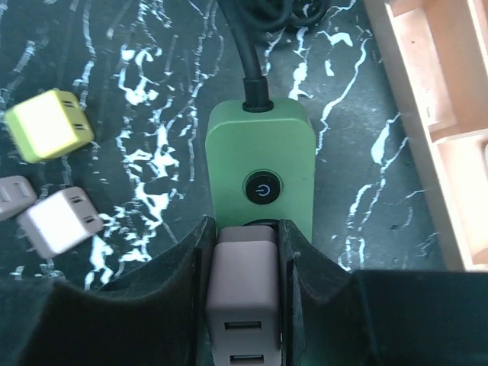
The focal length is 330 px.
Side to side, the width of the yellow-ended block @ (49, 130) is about 5.2 centimeters.
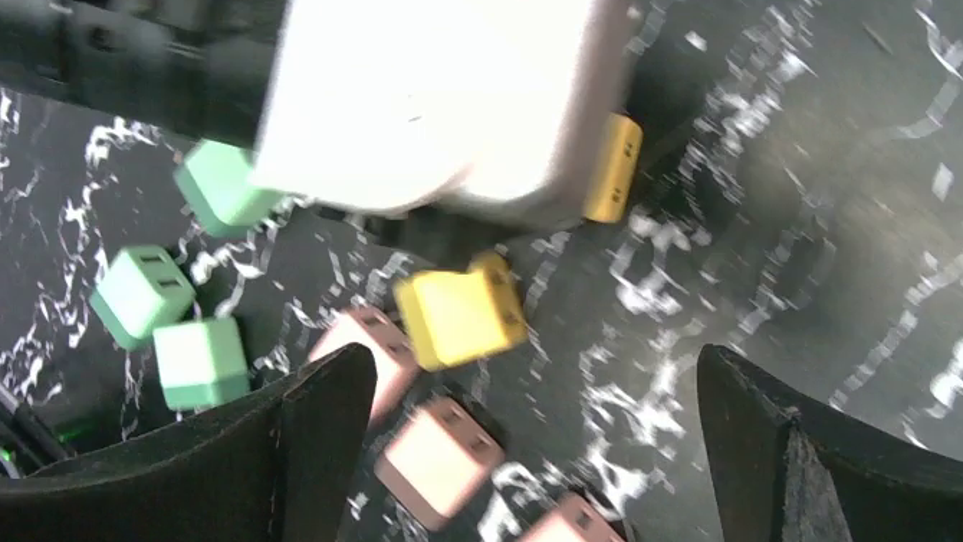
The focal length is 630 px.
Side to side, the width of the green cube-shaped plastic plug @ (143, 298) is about 5.4 centimeters.
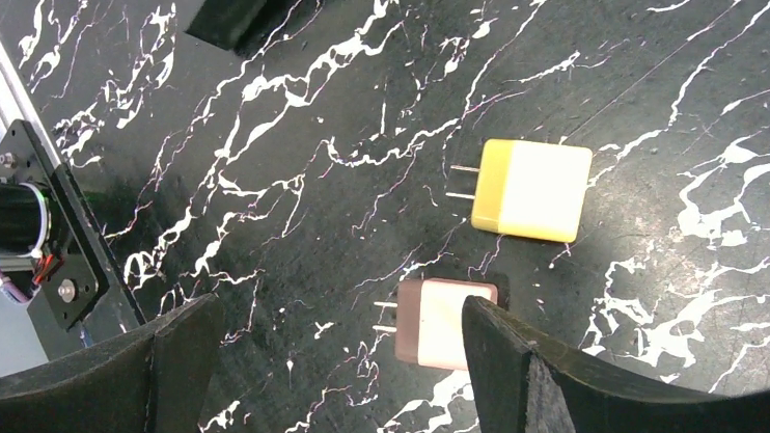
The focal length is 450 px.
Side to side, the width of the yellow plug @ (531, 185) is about 4.4 centimeters.
